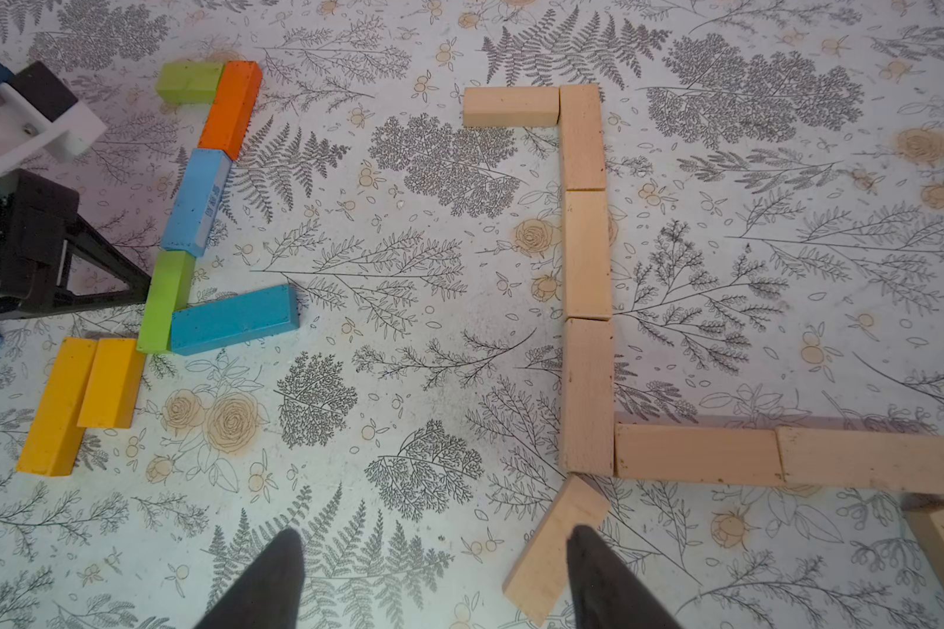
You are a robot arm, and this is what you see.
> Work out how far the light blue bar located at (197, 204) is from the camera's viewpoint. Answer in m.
0.318 m
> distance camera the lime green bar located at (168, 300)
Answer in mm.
298 mm
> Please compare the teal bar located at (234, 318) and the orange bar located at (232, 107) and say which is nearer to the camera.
the teal bar
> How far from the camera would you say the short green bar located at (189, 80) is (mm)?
358 mm
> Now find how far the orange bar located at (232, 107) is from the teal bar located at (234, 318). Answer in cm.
18.4 cm
